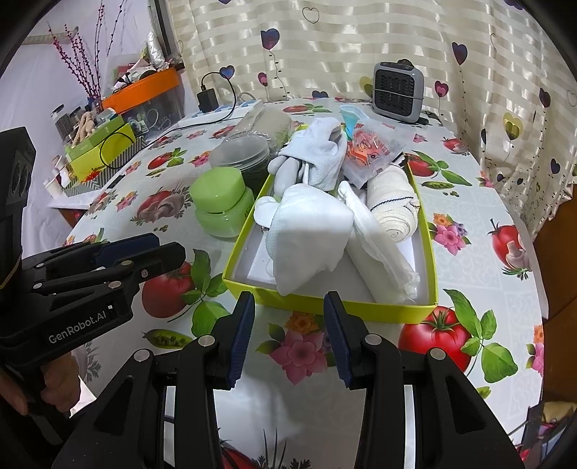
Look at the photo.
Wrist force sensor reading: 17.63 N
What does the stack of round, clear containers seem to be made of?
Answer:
Clear plastic
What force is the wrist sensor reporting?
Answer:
The wrist sensor is reporting a force of 17.63 N.
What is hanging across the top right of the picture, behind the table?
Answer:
It is a pale curtain decorated with hearts.
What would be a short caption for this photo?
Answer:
Robot gripper over a cluttered kitchen table
What is the depth separation between the white glove at 317,152 and the grey heater at 397,90, the farther of the two in m? Round it.
Answer:
Approximately 0.16 meters.
